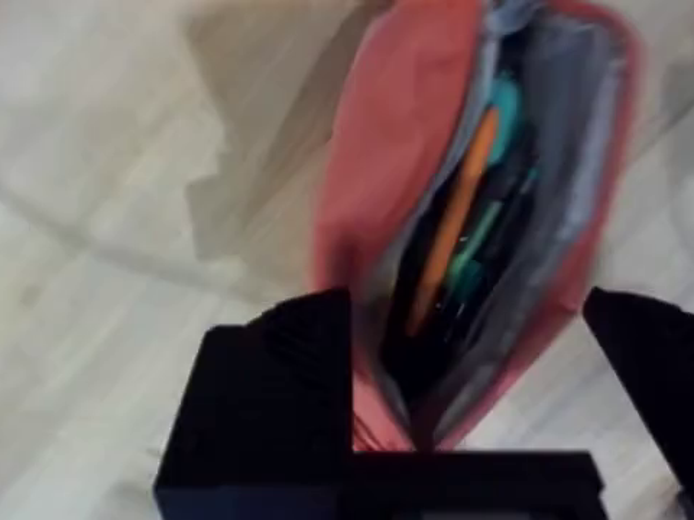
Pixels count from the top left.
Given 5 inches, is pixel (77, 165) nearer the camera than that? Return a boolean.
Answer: false
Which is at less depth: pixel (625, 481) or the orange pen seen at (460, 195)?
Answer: the orange pen seen at (460, 195)
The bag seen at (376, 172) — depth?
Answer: 8.0 inches
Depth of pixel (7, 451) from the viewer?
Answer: 11.3 inches
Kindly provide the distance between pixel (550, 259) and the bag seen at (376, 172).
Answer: 2.9 inches
